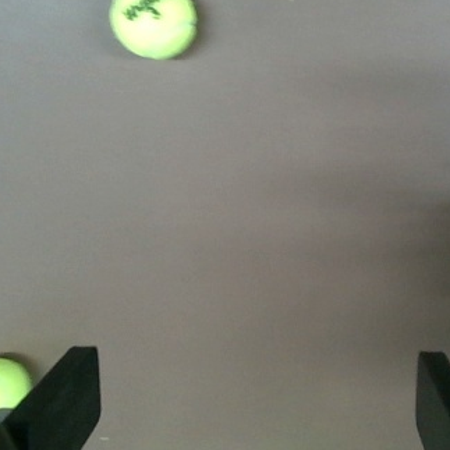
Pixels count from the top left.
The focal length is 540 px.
To point my fingers straight at the ball located at x=153, y=18, up or down in my image?
Answer:
To aim directly at the ball located at x=153, y=18, the end effector must shift, in its own camera frame, up.
What is the projected distance from the fingertips to the ball located at x=153, y=18 along the approach direction (m)? Round it.
Answer:
In the gripper's forward direction, the gap from the tips to the ball located at x=153, y=18 measures 0.29 m.
Left or right: which way must the jaws travel to line up with the ball located at x=153, y=18?
Answer:
Horizontally, the ball located at x=153, y=18 is offset from the gripper to the left.
